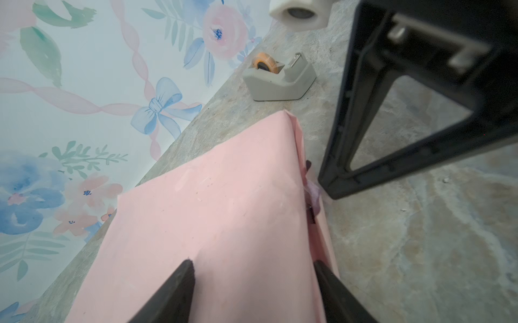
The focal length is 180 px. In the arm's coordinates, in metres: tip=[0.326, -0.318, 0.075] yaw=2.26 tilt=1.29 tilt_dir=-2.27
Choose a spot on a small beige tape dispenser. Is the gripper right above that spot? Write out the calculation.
Small beige tape dispenser: at (276, 81)
Going straight down, the gripper lands at: (253, 270)
Error right in the picture ~ 0.025 m
Error up in the picture ~ 0.248 m
Picture right, in the arm's axes = (cos(yaw), sin(yaw)) = (cos(2.26), sin(2.26)) = (-0.636, 0.772)
Picture up, in the arm's axes = (-sin(yaw), cos(yaw)) = (-0.772, -0.636)
Move = error right * picture right + error up * picture up = 0.025 * (-0.636, 0.772) + 0.248 * (-0.772, -0.636) = (-0.207, -0.138) m
Goal = tip + move = (0.326, -0.318) + (-0.207, -0.138) = (0.119, -0.456) m
Length of the move = sqrt((-0.207)**2 + (-0.138)**2) = 0.249 m
Lined up (within 0.02 m)? 0.249 >= 0.02, so no
